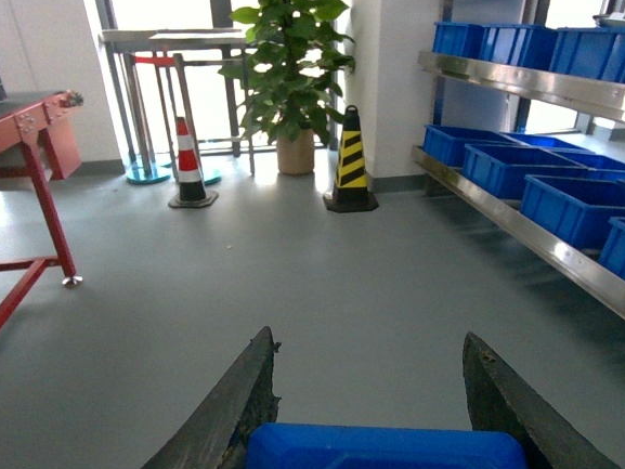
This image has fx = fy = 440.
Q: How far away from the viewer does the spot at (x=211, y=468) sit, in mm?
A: I'd estimate 60 mm.
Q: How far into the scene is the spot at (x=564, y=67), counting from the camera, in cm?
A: Maybe 149.5 cm.
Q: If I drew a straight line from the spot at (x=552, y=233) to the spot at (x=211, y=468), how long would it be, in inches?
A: Close to 70.6 in.
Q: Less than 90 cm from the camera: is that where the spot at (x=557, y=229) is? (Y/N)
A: N.
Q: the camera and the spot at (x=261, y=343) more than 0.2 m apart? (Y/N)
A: N.
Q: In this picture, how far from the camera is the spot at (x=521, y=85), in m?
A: Close to 1.671 m.
